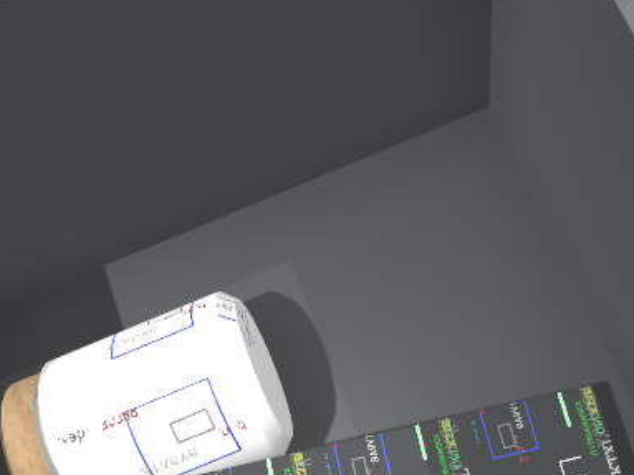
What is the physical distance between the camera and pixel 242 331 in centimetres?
39.8

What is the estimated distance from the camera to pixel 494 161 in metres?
0.468

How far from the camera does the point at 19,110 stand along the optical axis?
33.2 cm

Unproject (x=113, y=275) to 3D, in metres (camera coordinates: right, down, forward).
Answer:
(-0.101, 0.019, 0.482)

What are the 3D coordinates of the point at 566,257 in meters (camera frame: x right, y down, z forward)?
(0.115, 0.009, 0.440)

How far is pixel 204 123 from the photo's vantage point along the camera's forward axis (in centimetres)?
38.7

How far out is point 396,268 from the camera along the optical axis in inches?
18.11

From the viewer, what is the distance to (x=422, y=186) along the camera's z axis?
1.541 ft

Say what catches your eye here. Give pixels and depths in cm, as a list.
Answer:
- jar [146,407]: 38.3 cm

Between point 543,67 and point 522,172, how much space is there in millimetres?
124

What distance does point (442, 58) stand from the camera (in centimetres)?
41.0

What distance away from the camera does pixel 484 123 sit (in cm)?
47.4
